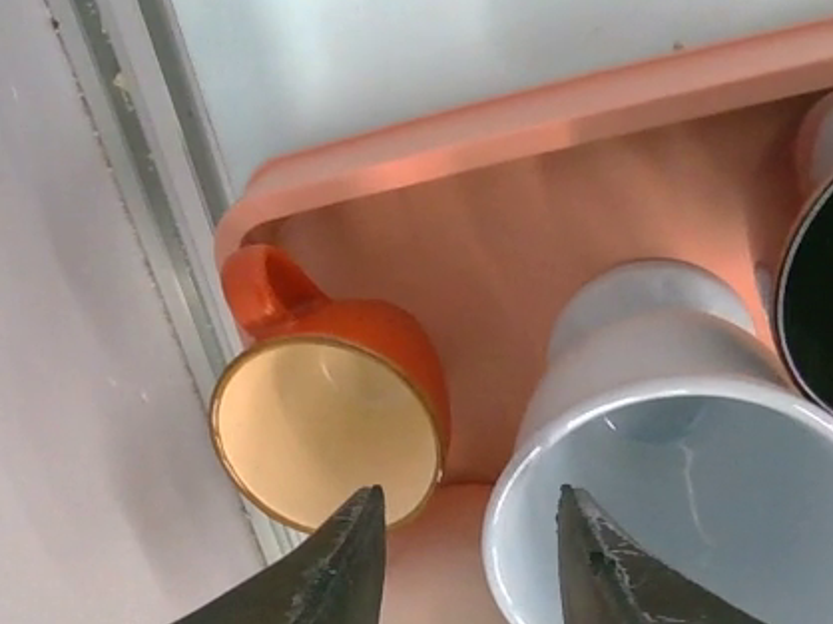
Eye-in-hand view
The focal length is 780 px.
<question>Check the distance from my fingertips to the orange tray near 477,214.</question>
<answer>11.2 centimeters</answer>
